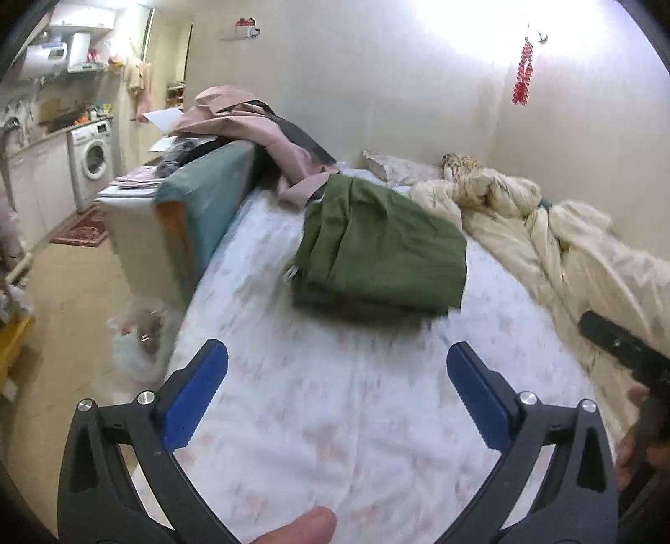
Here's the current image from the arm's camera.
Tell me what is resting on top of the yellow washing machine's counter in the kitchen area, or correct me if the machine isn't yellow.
The washing machine is white, not yellow.

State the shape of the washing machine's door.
Round

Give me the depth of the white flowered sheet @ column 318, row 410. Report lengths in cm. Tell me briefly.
From the lens, the white flowered sheet @ column 318, row 410 is about 28.9 centimeters away.

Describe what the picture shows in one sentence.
A hand-held gripper with two open jaws faces a bed with a folded green cloth on a pale patterned sheet, with rumpled cream bedding to the right and a kitchen area with a washing machine at the left.

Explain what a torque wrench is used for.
It is used to tighten a bolt or nut to a specific torque.

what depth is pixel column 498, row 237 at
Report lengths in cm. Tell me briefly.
Pixel column 498, row 237 sits 75.1 centimeters from the camera.

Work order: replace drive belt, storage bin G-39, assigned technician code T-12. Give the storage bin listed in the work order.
G-39

